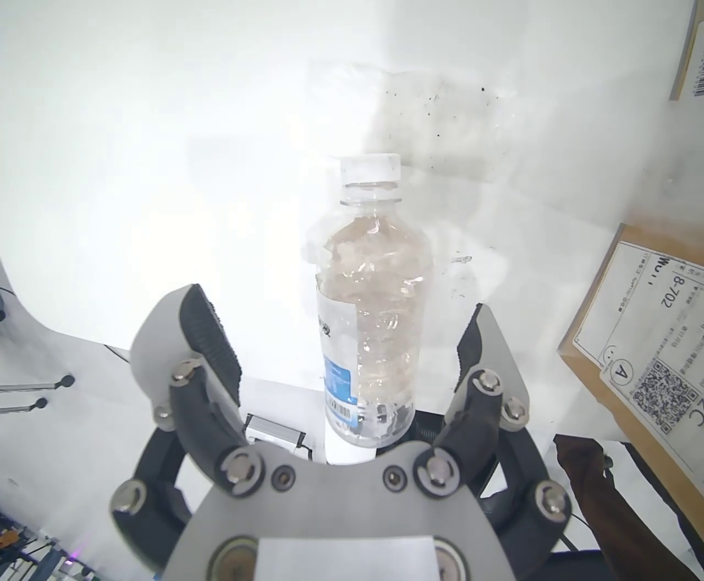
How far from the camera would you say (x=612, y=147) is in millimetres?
130

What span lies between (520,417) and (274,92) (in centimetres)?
19.0

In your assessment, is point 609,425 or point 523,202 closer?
point 523,202

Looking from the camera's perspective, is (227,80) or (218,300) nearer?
(227,80)

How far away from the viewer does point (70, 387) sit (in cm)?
133.7

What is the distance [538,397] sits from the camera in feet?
0.699

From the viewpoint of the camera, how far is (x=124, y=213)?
0.191 metres

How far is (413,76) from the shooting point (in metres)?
0.131

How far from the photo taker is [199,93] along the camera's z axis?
14.9 centimetres

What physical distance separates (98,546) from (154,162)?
157.34 inches

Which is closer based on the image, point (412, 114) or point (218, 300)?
point (412, 114)

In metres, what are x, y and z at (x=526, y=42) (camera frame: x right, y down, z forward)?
(0.092, -0.125, 0.117)

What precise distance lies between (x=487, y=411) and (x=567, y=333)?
0.547 feet

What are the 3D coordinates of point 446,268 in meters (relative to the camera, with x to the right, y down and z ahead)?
(0.070, -0.016, 0.175)

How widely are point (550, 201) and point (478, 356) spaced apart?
0.116 metres

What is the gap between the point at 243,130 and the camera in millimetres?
155

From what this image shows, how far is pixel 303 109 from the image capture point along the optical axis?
0.478 ft
